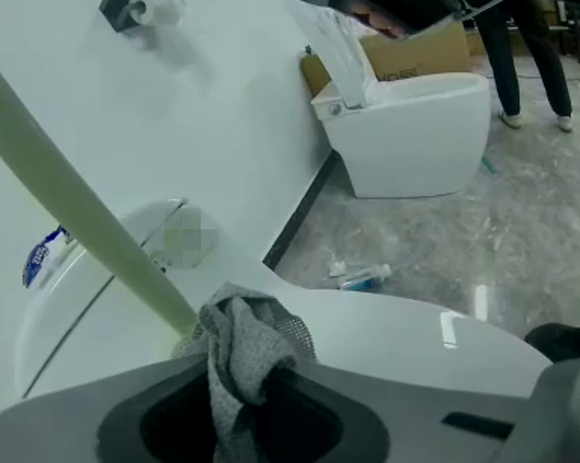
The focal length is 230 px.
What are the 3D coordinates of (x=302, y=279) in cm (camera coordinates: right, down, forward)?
(5.4, 19.1, 90.5)

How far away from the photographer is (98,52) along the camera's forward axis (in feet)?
1.20

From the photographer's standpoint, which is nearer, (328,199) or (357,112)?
(357,112)

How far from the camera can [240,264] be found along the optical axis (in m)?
0.37

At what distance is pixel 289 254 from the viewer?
3.390 feet

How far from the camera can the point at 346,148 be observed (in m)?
0.97

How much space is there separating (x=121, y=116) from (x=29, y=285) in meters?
0.46

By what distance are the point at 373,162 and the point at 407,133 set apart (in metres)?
0.18

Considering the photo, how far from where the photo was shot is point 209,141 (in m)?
0.68

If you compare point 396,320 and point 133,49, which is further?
point 133,49

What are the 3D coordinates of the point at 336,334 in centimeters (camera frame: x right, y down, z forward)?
(5.5, 11.4, 24.7)

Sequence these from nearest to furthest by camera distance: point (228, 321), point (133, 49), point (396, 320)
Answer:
point (228, 321) → point (396, 320) → point (133, 49)

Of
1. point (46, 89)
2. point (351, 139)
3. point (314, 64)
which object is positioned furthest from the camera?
point (314, 64)

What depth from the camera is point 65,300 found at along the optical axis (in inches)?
7.02

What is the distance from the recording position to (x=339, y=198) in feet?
3.92

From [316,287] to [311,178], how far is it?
0.62 metres

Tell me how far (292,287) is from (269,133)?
0.75 metres

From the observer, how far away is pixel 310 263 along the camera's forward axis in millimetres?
954

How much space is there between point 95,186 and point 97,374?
42.8cm

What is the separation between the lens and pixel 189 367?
0.08m

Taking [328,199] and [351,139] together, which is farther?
[328,199]

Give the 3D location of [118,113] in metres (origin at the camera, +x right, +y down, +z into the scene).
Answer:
(-0.415, -0.312, 0.438)

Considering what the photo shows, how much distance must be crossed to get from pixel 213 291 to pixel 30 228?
43.4 cm
